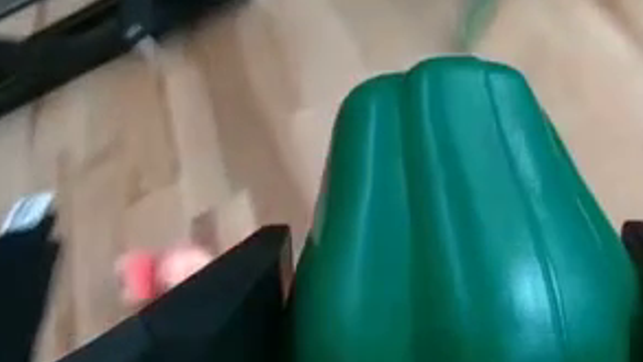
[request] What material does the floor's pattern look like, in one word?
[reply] Wood
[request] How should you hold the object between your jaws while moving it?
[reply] With a steady, gentle grip.
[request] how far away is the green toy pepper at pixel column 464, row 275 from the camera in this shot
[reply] 8.1cm
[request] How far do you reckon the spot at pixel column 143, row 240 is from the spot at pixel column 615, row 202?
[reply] 31.3cm
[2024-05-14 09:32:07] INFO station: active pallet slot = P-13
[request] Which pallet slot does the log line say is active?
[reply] P-13
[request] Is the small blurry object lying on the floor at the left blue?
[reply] No, it's pink.
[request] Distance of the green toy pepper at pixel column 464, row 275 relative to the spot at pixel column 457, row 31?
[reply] 44.5cm
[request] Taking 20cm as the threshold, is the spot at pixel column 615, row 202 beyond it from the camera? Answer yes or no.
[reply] Yes
